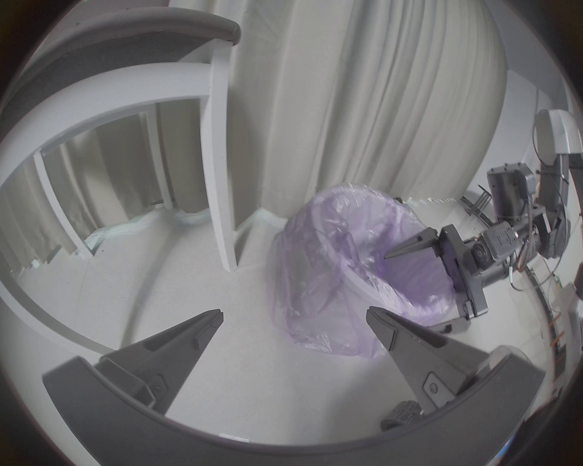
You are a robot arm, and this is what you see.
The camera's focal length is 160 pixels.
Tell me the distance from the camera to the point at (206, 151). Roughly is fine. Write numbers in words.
Eighteen centimetres
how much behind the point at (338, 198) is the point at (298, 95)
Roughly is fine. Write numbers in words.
Four centimetres
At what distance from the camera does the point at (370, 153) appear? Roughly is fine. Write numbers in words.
Forty-six centimetres
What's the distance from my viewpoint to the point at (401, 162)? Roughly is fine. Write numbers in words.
Sixty-four centimetres
